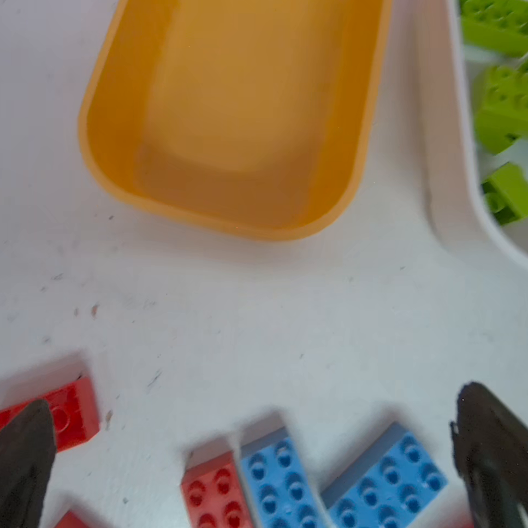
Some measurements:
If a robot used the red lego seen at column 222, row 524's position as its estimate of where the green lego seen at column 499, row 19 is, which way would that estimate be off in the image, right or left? left
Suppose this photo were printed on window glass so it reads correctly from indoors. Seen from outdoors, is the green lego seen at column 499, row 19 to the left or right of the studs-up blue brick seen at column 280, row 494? left
